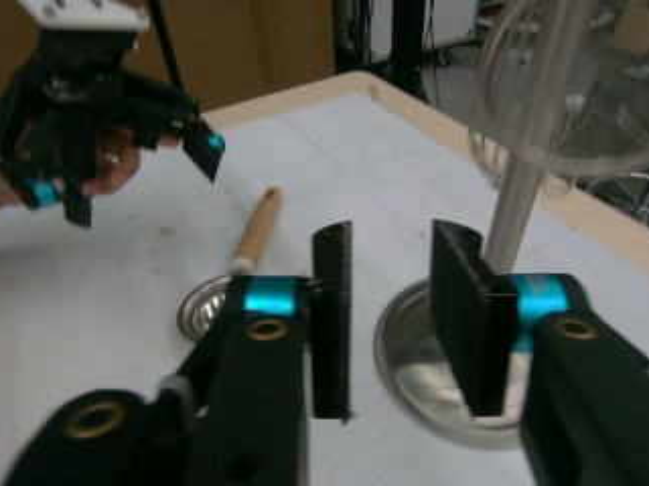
<question>Is point [246, 126] more remote from the camera than point [607, 292]?
A. No
B. Yes</question>
<answer>B</answer>
<question>Of the two, point [625, 294] and point [67, 244], which one is farther back?
A. point [625, 294]
B. point [67, 244]</question>
<answer>B</answer>
<question>Point [126, 337] — depth?
A. 35.5 centimetres
B. 52.4 centimetres</question>
<answer>A</answer>
<question>the depth at point [574, 252]?
A. 21.2 centimetres
B. 70.3 centimetres
C. 38.6 centimetres
D. 127.9 centimetres</question>
<answer>C</answer>
